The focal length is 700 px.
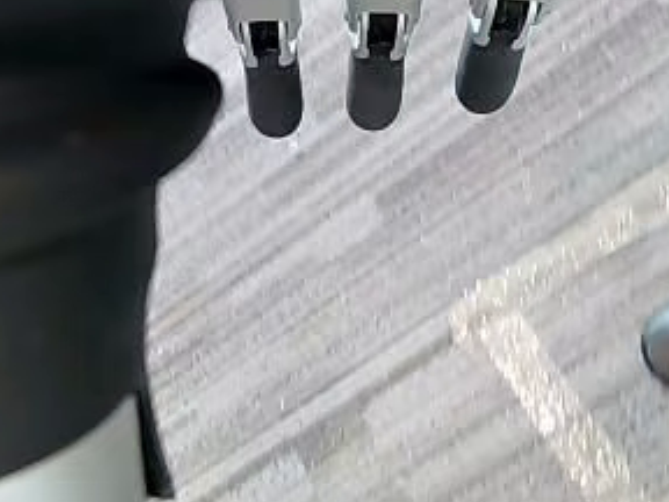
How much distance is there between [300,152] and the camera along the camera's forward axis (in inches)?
25.07

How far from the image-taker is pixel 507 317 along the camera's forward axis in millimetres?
577

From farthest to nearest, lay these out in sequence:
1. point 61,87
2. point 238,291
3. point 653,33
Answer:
point 238,291, point 653,33, point 61,87

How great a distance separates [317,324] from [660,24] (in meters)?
0.376

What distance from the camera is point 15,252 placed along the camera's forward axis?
0.166 feet

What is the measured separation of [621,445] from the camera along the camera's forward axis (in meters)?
0.551

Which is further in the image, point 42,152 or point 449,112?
point 449,112

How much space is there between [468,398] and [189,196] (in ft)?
1.029

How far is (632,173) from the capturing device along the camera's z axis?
0.543m

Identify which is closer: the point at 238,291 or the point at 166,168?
the point at 166,168

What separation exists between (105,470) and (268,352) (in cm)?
58.7

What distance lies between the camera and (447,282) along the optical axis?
0.593m

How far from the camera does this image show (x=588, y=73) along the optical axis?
0.553 m

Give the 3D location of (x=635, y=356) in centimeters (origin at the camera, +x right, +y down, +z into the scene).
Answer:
(22.6, 7.8, 54.7)

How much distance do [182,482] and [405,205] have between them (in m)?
0.327

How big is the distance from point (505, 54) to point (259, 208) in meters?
0.510

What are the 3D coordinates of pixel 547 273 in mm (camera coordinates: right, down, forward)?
(168, 16, 567)

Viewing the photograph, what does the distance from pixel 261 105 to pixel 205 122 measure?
0.362 feet

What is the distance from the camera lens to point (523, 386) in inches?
22.62

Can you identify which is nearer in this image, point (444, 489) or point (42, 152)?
point (42, 152)

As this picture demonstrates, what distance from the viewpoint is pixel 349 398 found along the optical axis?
623 millimetres

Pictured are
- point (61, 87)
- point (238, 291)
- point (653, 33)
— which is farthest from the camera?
point (238, 291)

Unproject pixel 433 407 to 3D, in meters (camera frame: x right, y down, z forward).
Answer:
(0.080, 0.127, 0.599)
